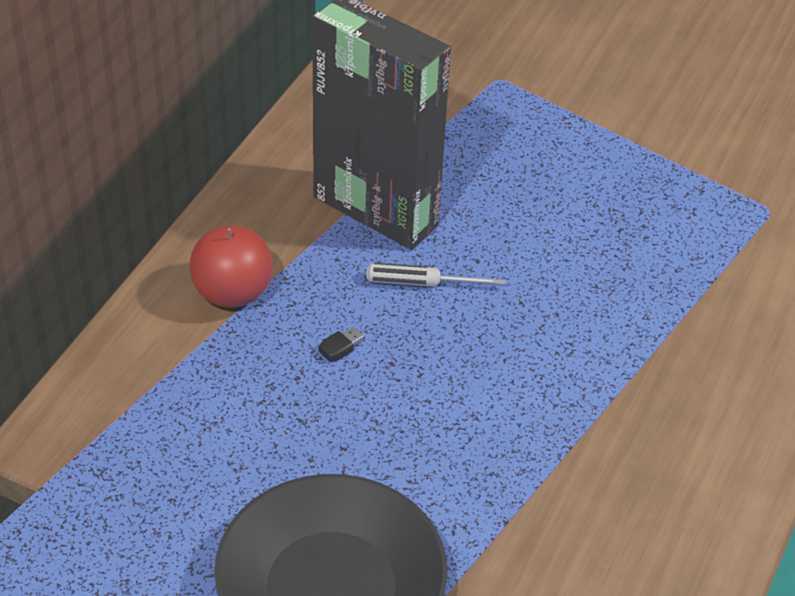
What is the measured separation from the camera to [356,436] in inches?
46.31

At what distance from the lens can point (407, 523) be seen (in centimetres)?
110.6

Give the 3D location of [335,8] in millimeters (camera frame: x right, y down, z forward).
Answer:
(-44, -208, 1215)

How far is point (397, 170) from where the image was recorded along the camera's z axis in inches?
49.32

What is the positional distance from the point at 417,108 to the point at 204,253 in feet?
0.609

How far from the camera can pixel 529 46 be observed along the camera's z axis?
4.853 ft

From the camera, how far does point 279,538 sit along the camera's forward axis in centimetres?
110.7

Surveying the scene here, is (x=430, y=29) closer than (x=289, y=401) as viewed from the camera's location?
No

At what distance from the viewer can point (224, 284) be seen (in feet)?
3.996

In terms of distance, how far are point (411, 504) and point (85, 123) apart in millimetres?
741

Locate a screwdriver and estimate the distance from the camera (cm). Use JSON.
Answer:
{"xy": [415, 275], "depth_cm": 126.6}

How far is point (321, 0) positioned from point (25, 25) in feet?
4.757

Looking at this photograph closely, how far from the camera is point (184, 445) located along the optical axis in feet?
3.827

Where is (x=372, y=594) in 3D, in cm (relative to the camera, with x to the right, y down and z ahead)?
(-1.6, 19.0, 108.4)

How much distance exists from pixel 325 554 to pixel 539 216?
14.20 inches

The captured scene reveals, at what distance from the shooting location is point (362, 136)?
125.5cm

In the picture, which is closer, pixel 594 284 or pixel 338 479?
pixel 338 479

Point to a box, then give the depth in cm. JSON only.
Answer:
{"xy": [379, 119], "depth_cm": 123.1}

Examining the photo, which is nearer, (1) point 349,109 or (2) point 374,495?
(2) point 374,495
